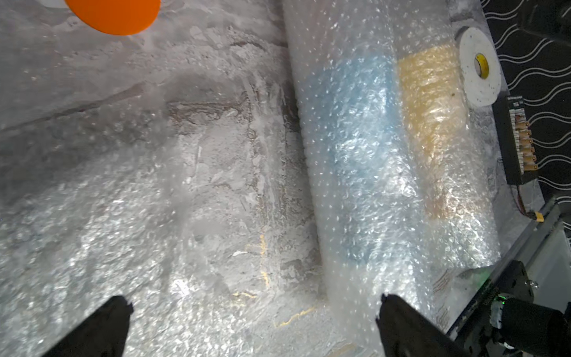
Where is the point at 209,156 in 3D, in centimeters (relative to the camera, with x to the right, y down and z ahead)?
(-7.1, -1.9, 23.3)

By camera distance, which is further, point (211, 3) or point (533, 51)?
point (533, 51)

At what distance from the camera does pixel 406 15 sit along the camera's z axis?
277mm

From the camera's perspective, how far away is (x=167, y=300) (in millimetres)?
210

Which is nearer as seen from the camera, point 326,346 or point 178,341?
point 178,341

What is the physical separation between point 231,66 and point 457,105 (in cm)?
23.6

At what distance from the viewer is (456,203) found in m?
0.299

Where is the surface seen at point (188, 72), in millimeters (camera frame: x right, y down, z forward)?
(-89, -91, 226)

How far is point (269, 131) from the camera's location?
26.6 centimetres

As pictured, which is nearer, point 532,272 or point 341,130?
point 341,130

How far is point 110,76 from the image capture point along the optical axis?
19.4 cm

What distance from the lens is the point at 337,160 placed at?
0.234 metres

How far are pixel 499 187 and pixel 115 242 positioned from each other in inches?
22.39

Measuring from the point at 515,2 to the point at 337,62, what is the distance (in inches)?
20.10

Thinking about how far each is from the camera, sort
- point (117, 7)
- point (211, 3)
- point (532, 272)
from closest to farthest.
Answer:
point (117, 7)
point (211, 3)
point (532, 272)

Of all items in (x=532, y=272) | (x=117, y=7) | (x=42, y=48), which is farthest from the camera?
(x=532, y=272)

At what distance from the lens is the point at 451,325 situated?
0.395m

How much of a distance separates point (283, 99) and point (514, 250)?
0.480 metres

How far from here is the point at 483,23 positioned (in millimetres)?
502

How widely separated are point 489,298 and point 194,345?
43.8 centimetres

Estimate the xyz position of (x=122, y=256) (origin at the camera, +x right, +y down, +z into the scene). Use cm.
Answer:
(-12.8, 5.6, 19.4)

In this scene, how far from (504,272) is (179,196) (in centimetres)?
52.4

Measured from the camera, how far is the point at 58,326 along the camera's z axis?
17.3 cm
